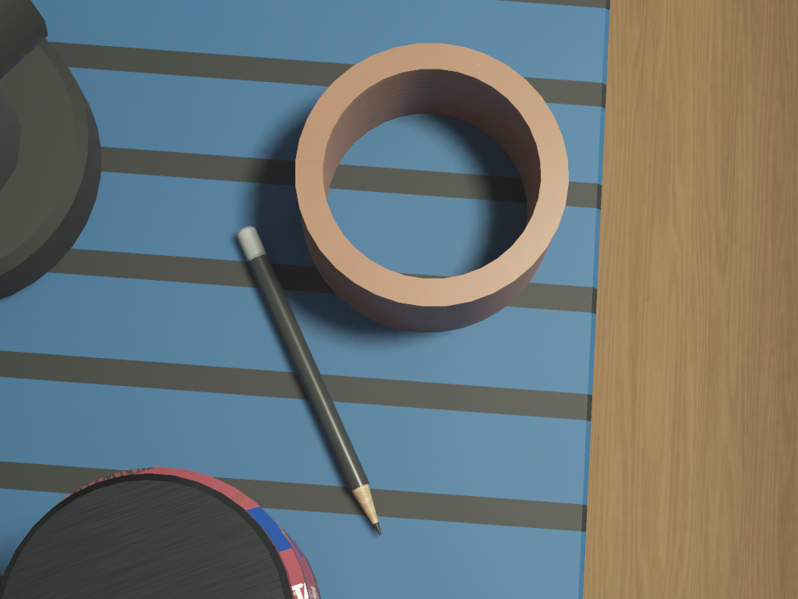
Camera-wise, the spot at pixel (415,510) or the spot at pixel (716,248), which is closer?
The spot at pixel (415,510)
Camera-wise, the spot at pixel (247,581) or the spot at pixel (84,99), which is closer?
The spot at pixel (247,581)
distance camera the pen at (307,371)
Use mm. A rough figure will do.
546 millimeters
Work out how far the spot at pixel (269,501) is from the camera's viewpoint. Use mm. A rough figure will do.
544 millimeters
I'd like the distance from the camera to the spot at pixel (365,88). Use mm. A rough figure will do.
527 millimeters
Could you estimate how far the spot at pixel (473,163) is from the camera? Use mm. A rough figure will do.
572 millimeters
